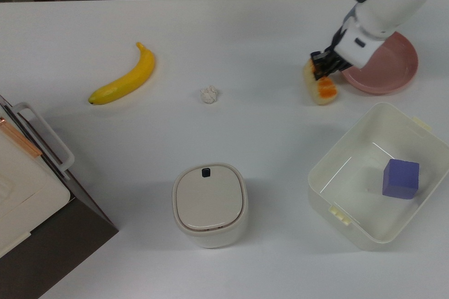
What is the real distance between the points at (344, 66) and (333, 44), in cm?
10.2
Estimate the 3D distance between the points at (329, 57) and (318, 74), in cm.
8.9
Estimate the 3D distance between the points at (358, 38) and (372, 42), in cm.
2.8
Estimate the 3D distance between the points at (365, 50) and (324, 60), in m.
0.161
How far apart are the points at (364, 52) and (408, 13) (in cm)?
10.0
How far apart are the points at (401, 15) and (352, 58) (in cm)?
11.0
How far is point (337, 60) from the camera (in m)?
0.855
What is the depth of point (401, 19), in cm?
69.6
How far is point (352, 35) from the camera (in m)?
0.741
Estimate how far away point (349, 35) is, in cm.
74.0
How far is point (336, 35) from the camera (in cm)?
81.2
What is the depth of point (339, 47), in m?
0.740
